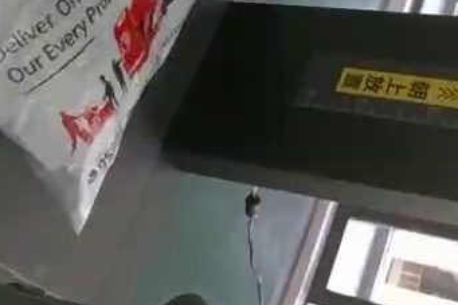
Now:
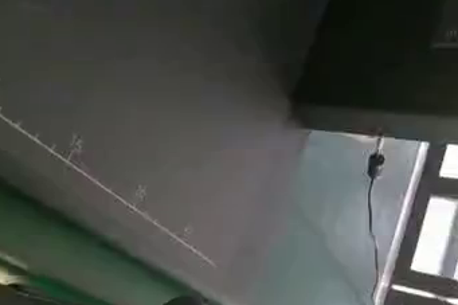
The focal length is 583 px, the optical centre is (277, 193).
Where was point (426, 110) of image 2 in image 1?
[287, 166]
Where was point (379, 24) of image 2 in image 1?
[250, 79]
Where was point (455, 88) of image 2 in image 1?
[310, 146]
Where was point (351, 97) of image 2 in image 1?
[217, 146]
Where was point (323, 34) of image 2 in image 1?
[199, 83]
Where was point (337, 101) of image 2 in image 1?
[205, 149]
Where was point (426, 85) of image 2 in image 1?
[285, 141]
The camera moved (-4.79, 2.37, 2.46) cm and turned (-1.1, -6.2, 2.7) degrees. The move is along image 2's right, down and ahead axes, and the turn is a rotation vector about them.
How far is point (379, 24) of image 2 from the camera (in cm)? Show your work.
In image 1: (250, 79)
Lens distortion: small
With the camera's turn undone = (250, 79) rotated by (1.1, 6.2, -2.7) degrees = (308, 67)
Shift in x = 308 - 379 = -71 px
Pixels from centre = 308 - 277 = 31 px
Depth = (focal length * move right - pixels from centre * move ahead) / shift = (583 * (-4.79) - 31 * 2.46) / (-71) = (-2792.57 - 76.26) / (-71) = -2868.83 / (-71) = 40.4 cm
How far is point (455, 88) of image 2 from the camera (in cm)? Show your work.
In image 1: (310, 146)
Lens distortion: small
With the camera's turn undone = (310, 146) rotated by (1.1, 6.2, -2.7) degrees = (371, 131)
Shift in x = 371 - 455 = -84 px
Pixels from centre = 371 - 277 = 94 px
Depth = (focal length * move right - pixels from centre * move ahead) / shift = (583 * (-4.79) - 94 * 2.46) / (-84) = (-2792.57 - 231.24) / (-84) = -3023.81 / (-84) = 36.0 cm
